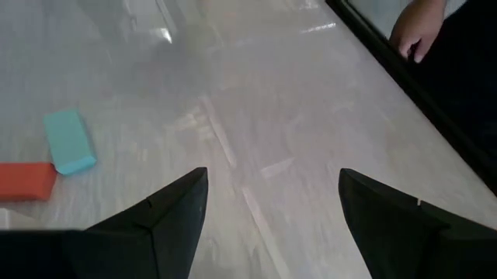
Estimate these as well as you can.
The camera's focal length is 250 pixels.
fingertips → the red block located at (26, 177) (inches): 8.7
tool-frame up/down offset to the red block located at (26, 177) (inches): 2.0 down
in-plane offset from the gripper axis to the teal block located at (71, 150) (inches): 6.7 to the left, then 1.4 down
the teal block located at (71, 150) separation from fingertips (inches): 8.1
